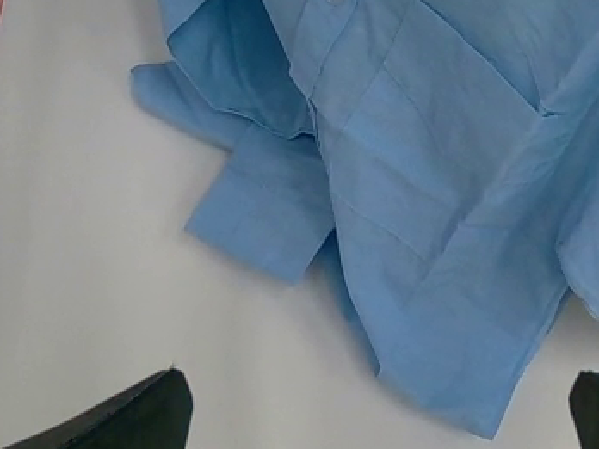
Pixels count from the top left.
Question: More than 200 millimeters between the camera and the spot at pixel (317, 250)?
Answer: yes

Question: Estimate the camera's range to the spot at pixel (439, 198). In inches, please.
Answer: about 15.6 inches

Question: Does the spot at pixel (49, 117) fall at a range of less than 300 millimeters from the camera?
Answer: no

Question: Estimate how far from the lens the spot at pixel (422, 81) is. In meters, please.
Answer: about 0.375 meters

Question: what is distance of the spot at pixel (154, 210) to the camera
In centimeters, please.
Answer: about 53.0 centimeters

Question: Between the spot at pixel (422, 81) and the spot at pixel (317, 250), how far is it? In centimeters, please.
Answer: about 14.6 centimeters

